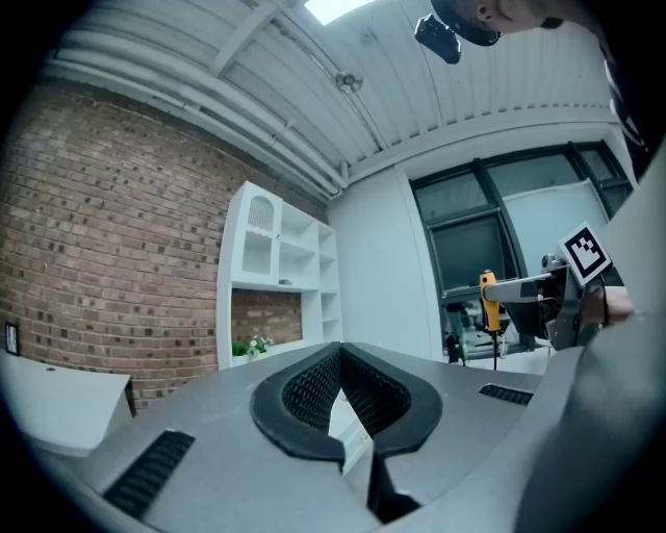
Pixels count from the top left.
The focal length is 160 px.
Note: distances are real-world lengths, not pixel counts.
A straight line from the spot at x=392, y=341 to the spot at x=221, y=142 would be 2.41 m long.
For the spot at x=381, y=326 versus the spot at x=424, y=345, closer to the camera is the spot at x=424, y=345.
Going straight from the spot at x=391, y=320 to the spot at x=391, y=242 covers 0.78 m.
